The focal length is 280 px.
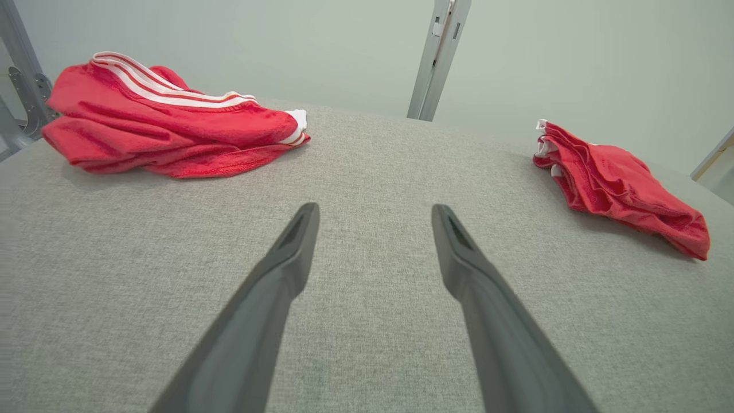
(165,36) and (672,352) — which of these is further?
(165,36)

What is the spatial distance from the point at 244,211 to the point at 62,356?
0.134 metres

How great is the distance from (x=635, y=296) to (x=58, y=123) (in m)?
0.500

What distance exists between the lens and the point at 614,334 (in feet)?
0.666

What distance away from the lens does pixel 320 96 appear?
0.746 metres

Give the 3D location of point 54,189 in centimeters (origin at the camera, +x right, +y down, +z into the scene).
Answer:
(-26.3, -0.7, 22.3)

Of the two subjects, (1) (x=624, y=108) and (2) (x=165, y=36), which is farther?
(1) (x=624, y=108)

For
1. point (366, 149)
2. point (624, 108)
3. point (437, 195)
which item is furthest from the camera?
point (624, 108)

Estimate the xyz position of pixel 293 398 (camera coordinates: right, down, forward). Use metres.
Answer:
(-0.039, 0.109, 0.148)

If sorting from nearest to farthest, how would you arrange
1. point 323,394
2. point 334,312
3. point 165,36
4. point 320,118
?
point 323,394 → point 334,312 → point 320,118 → point 165,36

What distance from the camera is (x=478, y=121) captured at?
80.1cm

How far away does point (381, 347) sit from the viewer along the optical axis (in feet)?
0.568

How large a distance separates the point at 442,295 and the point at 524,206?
0.161 meters

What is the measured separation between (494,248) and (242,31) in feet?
2.354

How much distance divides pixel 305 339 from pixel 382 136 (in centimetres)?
27.9

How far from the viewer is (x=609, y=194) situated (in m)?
0.276

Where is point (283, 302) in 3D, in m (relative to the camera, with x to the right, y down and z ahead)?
(-0.022, 0.029, 0.076)

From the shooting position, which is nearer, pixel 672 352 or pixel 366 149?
pixel 672 352

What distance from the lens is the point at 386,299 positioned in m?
0.195

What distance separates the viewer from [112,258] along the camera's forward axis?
18.4 centimetres

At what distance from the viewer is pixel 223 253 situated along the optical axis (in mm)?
201

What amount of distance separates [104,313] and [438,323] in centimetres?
20.8

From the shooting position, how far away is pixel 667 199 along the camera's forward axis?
0.290 metres
